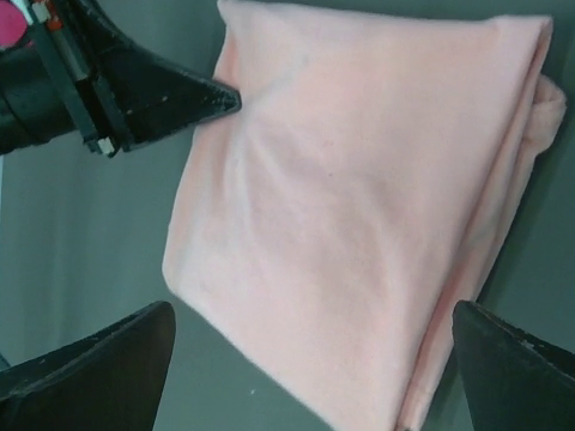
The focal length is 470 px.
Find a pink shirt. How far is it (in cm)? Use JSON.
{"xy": [349, 232], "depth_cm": 25.6}
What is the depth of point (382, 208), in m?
0.24
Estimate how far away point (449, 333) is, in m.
0.23
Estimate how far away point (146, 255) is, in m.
0.44
